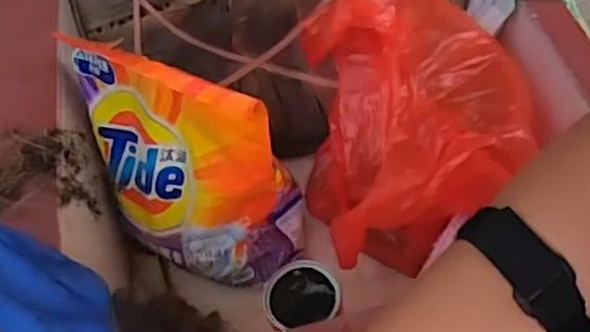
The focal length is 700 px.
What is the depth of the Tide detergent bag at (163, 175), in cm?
64.5
